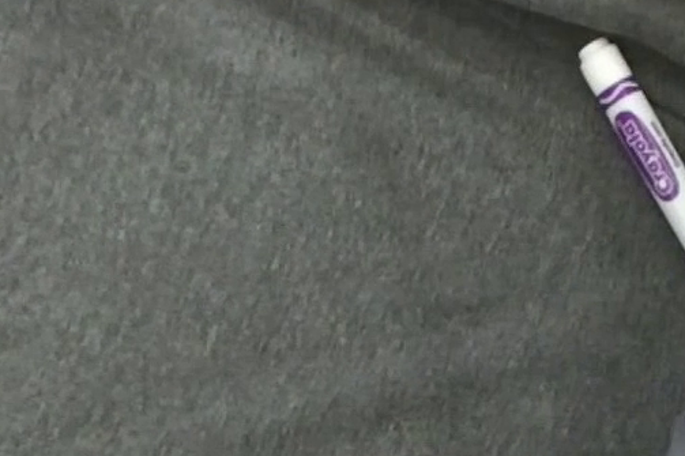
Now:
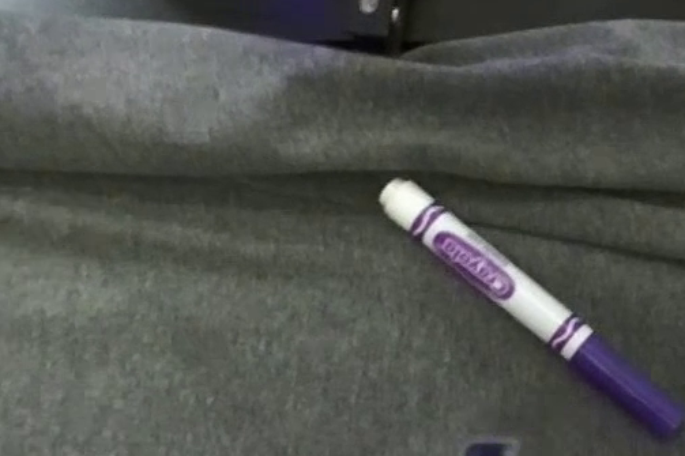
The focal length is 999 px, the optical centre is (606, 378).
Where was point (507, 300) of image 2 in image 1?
[666, 202]
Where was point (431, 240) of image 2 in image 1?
[614, 115]
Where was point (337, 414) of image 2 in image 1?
[470, 257]
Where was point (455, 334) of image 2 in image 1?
[605, 215]
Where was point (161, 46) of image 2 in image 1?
out of view
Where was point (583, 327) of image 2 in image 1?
out of view
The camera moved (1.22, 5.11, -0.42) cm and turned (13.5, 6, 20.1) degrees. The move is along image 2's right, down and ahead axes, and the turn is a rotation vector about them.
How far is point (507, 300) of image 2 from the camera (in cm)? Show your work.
Same point in image 1: (666, 202)
Lens distortion: small
Corrected for the turn = (666, 202) rotated by (-13.5, -6, -20.1) degrees = (540, 443)
Disparity in y = 443 - 300 = 143 px
Pixels from centre = 443 - 378 = 65 px
Depth = (focal length · move down - pixels from centre · move ahead) / disparity = (999 · 5.11 - 65 · (-0.42)) / 143 = (5104.89 - (-27.3)) / 143 = 5132.19 / 143 = 35.9 cm
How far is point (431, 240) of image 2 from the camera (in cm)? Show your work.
Same point in image 1: (614, 115)
Lens distortion: small
Corrected for the turn = (614, 115) rotated by (-13.5, -6, -20.1) degrees = (464, 381)
Disparity in y = 381 - 240 = 141 px
Pixels from centre = 381 - 378 = 3 px
Depth = (focal length · move down - pixels from centre · move ahead) / disparity = (999 · 5.11 - 3 · (-0.42)) / 141 = (5104.89 - (-1.26)) / 141 = 5106.15 / 141 = 36.2 cm
